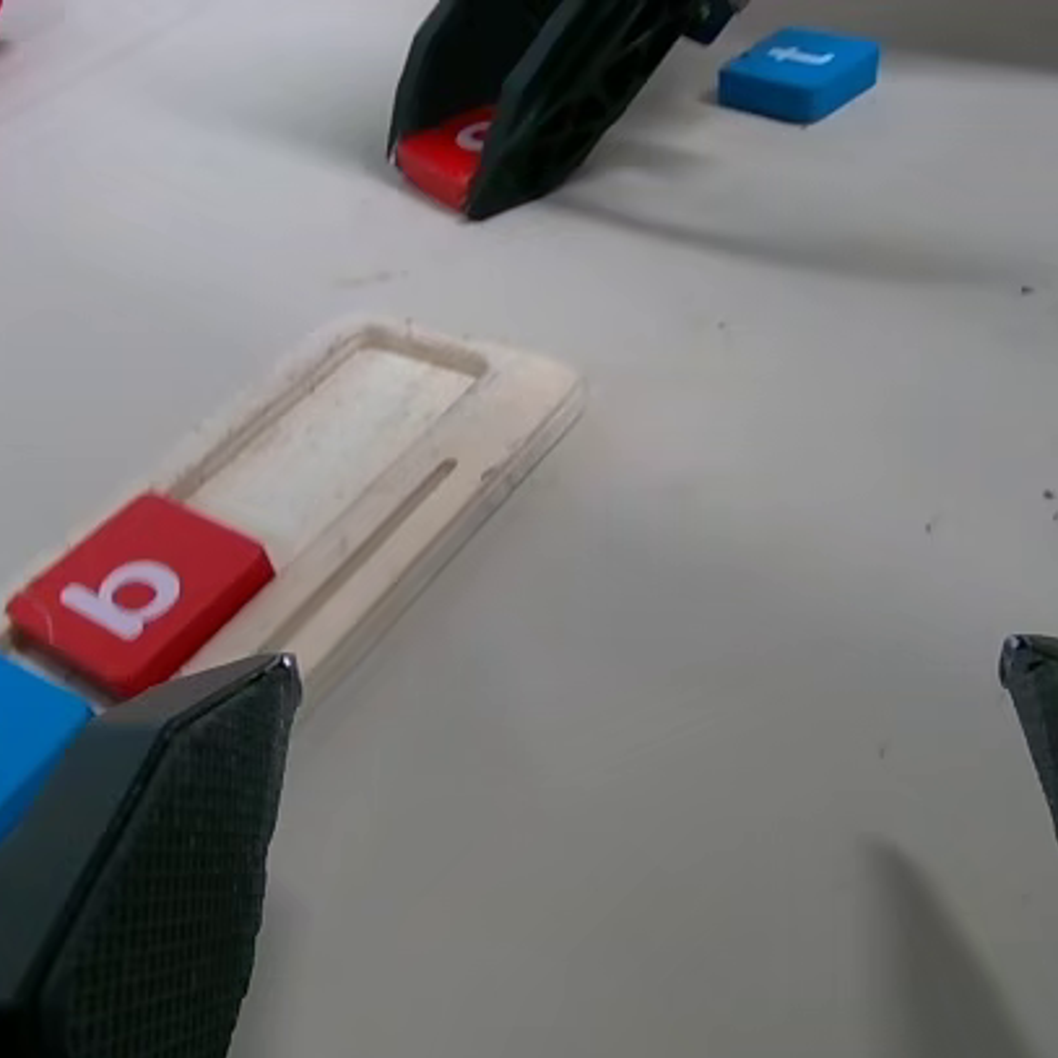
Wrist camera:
Input: Suppose a toy car drives from the red block near (139, 596) straight to the photo's right side. Does it have to cross the middle of the photo?
Output: Yes.
Input: If I add a logo on one half, which half keeps it off the red block near (139, 596), left or right?
Output: Right.
